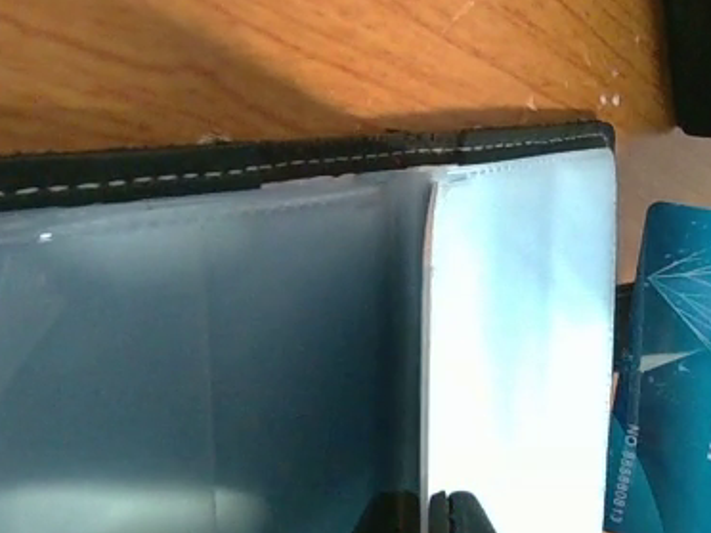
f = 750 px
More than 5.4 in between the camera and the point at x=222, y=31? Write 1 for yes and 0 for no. 0
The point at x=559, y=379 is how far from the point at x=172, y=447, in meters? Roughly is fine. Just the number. 0.08
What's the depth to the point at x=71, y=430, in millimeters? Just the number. 74
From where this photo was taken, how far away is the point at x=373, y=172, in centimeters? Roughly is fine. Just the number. 11
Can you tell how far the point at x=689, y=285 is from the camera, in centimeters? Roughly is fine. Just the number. 16
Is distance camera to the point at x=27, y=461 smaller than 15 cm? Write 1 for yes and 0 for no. 1
